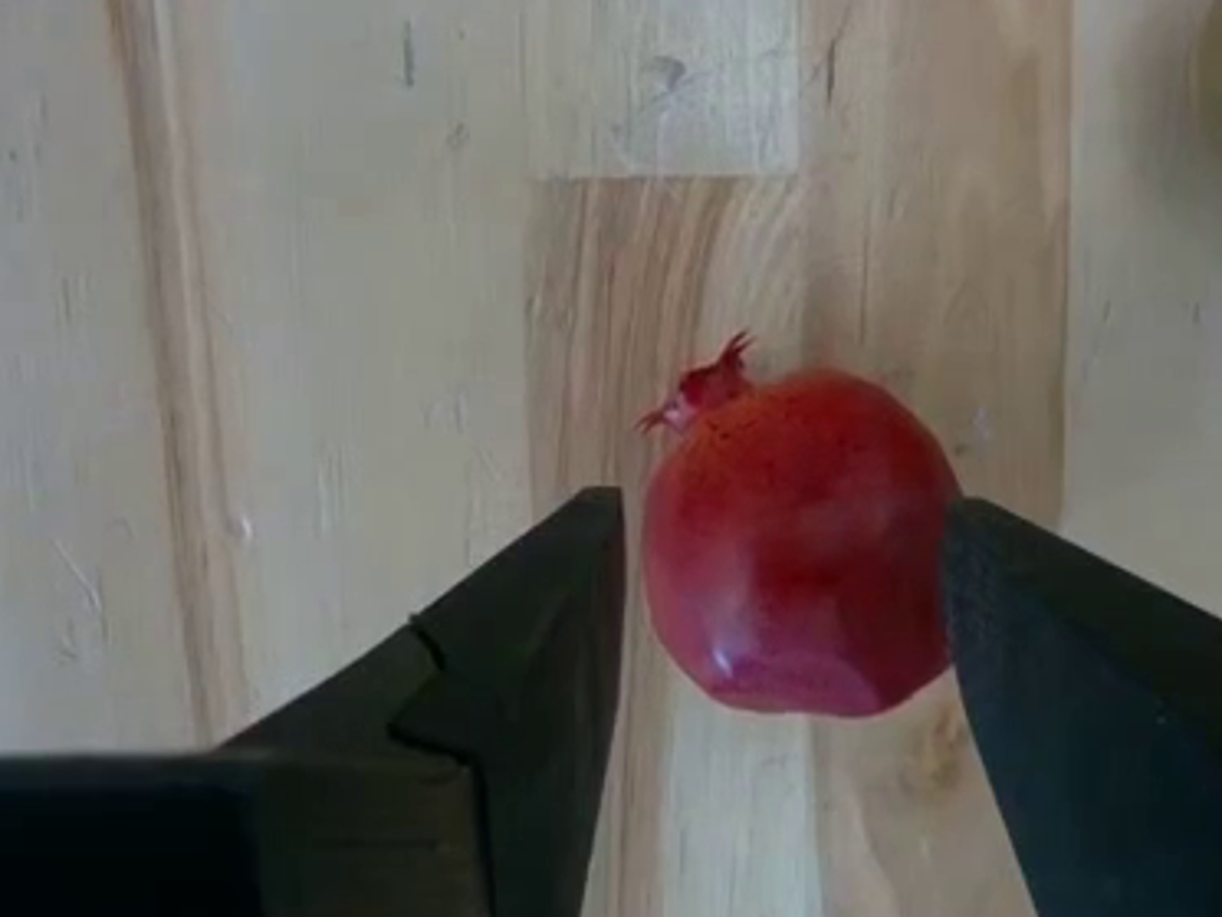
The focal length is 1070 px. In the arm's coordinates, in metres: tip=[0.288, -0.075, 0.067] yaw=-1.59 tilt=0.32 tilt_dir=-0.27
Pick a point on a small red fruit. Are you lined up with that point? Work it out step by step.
Small red fruit: pixel (796, 540)
Where the gripper would land: (758, 499)
Error right in the picture ≈ 0.004 m
Error up in the picture ≈ -0.005 m
Picture right, in the arm's axes = (cos(yaw), sin(yaw)) = (cos(-1.59), sin(-1.59)) = (-0.019, -1.000)
Picture up, in the arm's axes = (-sin(yaw), cos(yaw)) = (1.000, -0.019)
Move = error right × picture right + error up × picture up = 0.004 × (-0.019, -1.000) + (-0.005) × (1.000, -0.019) = (-0.005, -0.004) m
Goal = tip + move = (0.288, -0.075) + (-0.005, -0.004) = (0.283, -0.079) m
Length of the move = √((-0.005)² + (-0.004)²) = 0.006 m
Lined up (within 0.02 m)? 0.006 < 0.02, so yes
